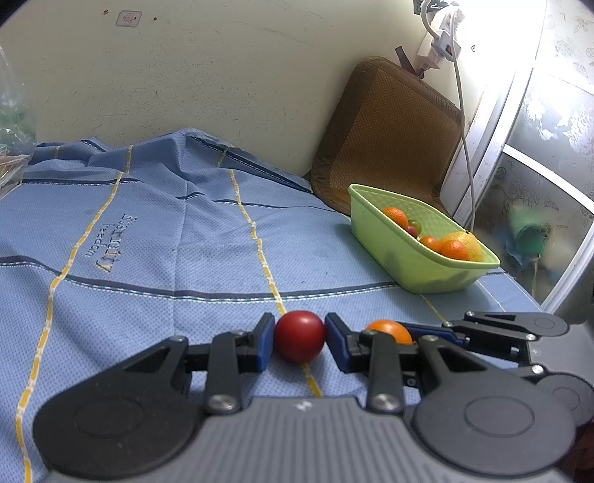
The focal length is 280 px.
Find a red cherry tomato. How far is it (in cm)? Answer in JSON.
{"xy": [300, 333], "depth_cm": 14.3}
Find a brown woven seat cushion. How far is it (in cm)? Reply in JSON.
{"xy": [392, 133], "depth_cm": 46.3}
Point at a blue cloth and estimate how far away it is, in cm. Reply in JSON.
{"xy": [167, 260], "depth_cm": 18.5}
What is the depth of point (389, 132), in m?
0.459
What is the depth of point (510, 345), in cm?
13.4
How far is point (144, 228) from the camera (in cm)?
20.8
